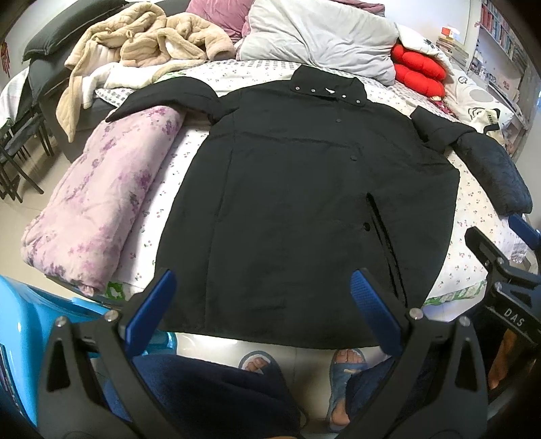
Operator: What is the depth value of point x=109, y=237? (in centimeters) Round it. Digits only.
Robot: 22
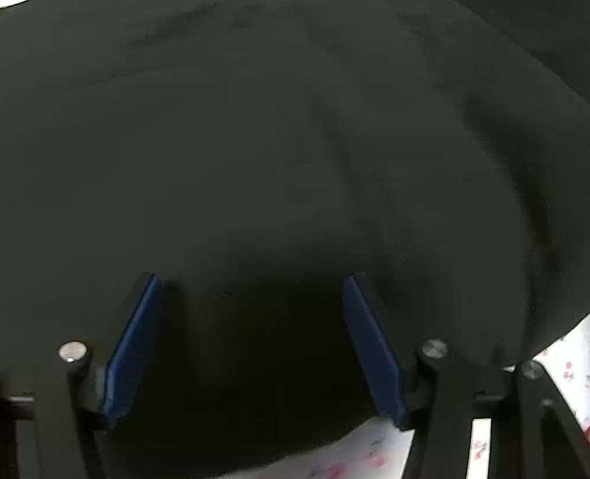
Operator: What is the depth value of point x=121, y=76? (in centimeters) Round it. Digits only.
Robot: 20
